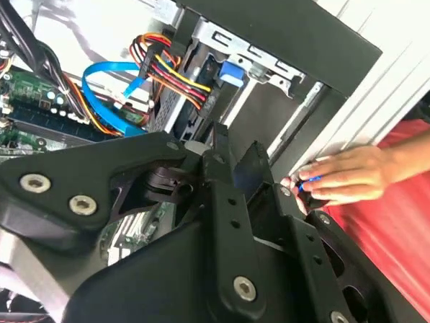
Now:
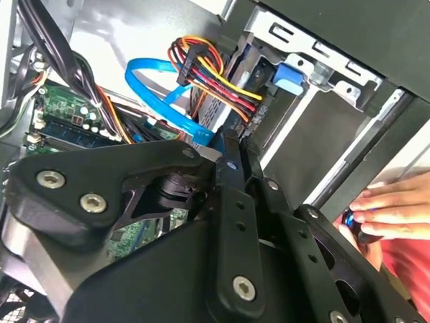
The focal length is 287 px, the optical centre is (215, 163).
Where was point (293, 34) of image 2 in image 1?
[231, 39]
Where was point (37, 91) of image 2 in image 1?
[2, 77]
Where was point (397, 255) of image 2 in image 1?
[345, 218]
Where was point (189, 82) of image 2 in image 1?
[149, 76]
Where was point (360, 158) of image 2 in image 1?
[292, 137]
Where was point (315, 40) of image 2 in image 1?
[249, 45]
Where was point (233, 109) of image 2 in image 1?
[187, 99]
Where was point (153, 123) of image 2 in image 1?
[119, 107]
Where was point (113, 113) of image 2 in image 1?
[81, 99]
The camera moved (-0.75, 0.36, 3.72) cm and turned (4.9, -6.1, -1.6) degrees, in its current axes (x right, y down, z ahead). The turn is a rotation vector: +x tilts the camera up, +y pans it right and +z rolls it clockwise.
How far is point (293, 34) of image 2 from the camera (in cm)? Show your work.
Same point in image 1: (231, 39)
Lens distortion: small
With the camera's turn undone = (231, 39) rotated by (-4.9, 6.1, 1.6) degrees = (264, 67)
Disparity in y = 67 - 34 = 33 px
Pixels from centre = 67 - 163 = -96 px
Depth = (focal length * move down - pixels from centre * move ahead) / disparity = (287 * 0.36 - (-96) * 3.72) / 33 = (103.32 - (-357.12)) / 33 = 460.44 / 33 = 14.0 cm
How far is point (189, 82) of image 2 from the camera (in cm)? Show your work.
Same point in image 1: (149, 76)
Lens distortion: small
With the camera's turn undone = (149, 76) rotated by (-4.9, 6.1, 1.6) degrees = (184, 102)
Disparity in y = 102 - 82 = 20 px
Pixels from centre = 102 - 163 = -61 px
Depth = (focal length * move down - pixels from centre * move ahead) / disparity = (287 * 0.36 - (-61) * 3.72) / 20 = (103.32 - (-226.92)) / 20 = 330.24 / 20 = 16.5 cm
